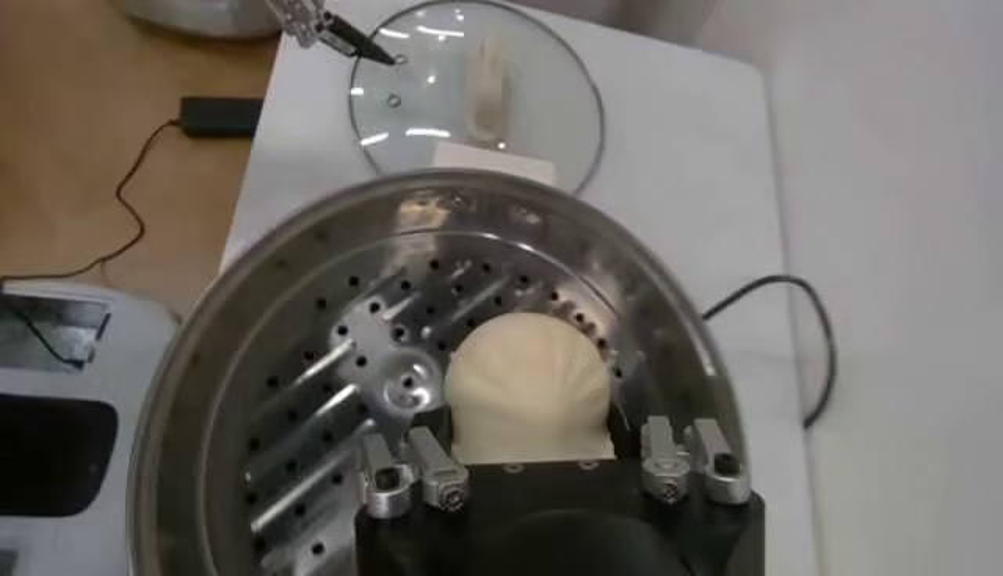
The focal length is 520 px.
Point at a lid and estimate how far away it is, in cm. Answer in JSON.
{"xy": [486, 88], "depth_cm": 49.9}
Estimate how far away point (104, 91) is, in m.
1.277
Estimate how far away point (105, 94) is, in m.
1.276
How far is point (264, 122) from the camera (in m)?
0.517
